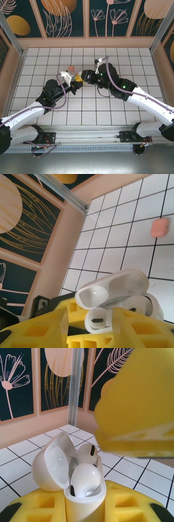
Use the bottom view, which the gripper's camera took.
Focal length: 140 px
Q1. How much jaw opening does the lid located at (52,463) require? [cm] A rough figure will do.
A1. 2 cm

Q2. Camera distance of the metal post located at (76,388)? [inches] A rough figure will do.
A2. 32 in

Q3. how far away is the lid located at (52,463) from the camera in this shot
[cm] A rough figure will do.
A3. 7 cm

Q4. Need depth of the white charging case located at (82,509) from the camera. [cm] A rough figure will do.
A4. 6 cm

